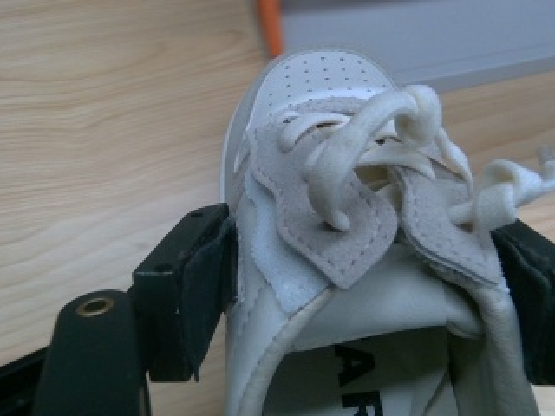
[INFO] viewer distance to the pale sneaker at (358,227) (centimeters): 6.7
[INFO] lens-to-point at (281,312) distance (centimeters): 6.4
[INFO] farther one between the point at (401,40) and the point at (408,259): point at (401,40)
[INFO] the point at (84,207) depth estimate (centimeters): 17.2
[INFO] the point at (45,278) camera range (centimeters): 15.9
